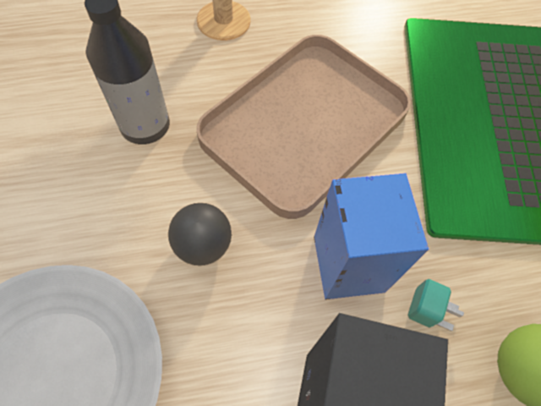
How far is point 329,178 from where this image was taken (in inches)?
21.32

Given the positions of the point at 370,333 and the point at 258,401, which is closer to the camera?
the point at 370,333

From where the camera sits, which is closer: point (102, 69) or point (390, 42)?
point (102, 69)

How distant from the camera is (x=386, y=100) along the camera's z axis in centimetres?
59.9

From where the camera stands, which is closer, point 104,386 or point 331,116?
point 104,386

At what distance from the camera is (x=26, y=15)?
0.649 m

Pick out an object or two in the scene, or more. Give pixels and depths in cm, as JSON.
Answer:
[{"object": "bottle", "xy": [126, 74], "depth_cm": 44.8}, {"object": "charger", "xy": [433, 305], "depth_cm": 43.8}, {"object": "box", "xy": [368, 235], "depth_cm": 36.6}, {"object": "tray", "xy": [302, 123], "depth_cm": 57.6}]

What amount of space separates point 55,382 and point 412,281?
379 mm

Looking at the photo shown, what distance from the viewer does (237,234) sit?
1.664ft

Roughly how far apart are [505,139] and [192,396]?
0.479 metres

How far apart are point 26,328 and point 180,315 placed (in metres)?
0.153

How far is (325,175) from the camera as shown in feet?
1.781

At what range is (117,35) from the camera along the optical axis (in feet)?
1.393

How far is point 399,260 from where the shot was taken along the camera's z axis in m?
0.379

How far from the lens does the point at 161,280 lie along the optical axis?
0.480 m

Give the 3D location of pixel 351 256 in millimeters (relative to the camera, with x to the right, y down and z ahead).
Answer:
(65, 43, 357)

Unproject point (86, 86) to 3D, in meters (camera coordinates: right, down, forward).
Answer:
(-0.246, -0.155, 0.595)

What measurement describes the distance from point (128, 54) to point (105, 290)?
0.784 feet
